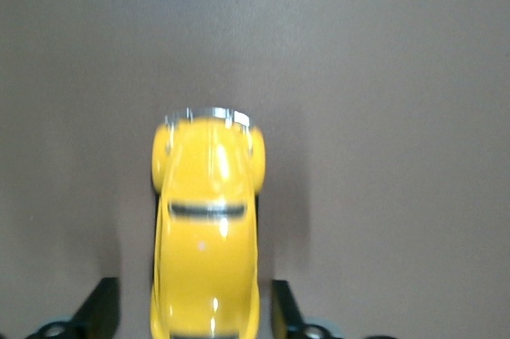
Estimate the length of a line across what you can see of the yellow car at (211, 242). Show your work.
Physical span ≈ 3.9 cm
Endpoints: (155, 242), (257, 242)
Span in the image = 257 − 155 = 102 px
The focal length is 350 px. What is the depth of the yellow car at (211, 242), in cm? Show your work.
Distance = focal length × physical span ÷ span in the image = 350 × 3.9 ÷ 102 = 13.4 cm
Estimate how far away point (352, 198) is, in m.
0.165
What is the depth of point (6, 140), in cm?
15.8
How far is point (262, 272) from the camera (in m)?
0.163
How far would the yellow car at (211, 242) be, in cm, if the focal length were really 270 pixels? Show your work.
Distance = focal length × physical span ÷ span in the image = 270 × 3.9 ÷ 102 = 10.3 cm
